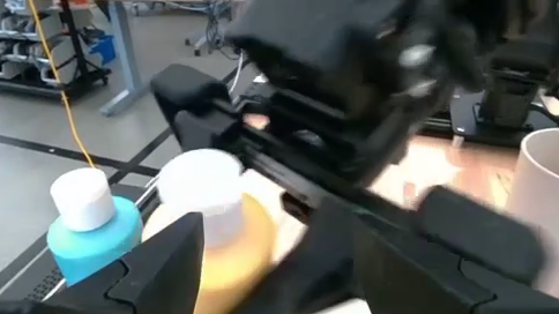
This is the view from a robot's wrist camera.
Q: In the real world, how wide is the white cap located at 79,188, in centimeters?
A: 2.7 centimeters
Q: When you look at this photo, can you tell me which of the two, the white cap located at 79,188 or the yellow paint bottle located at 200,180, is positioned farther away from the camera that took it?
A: the white cap
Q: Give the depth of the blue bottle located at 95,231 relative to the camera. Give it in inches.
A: 7.6 inches
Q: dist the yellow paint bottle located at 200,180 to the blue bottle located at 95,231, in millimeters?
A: 100 millimeters
